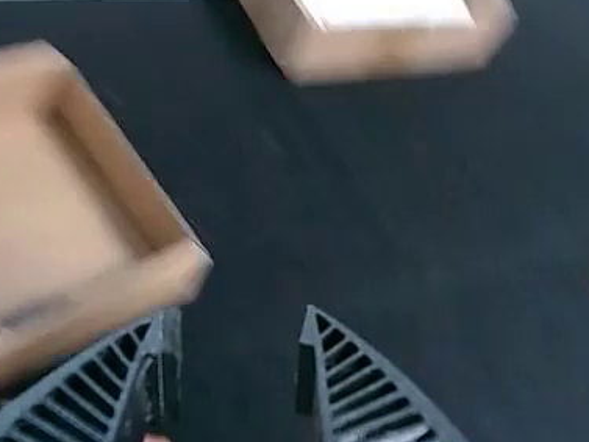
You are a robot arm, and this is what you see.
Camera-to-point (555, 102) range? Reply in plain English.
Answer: Measured from the camera, point (555, 102) is 57.8 cm away.
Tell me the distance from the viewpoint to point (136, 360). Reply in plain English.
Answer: The estimated depth of point (136, 360) from the camera is 11.0 cm.
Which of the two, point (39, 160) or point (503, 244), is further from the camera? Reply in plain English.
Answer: Of point (39, 160) and point (503, 244), the one with the larger depth is point (503, 244).
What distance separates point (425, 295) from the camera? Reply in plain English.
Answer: From the lens, point (425, 295) is about 40.8 cm away.
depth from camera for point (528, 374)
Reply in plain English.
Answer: The camera sees point (528, 374) at a depth of 40.0 cm.
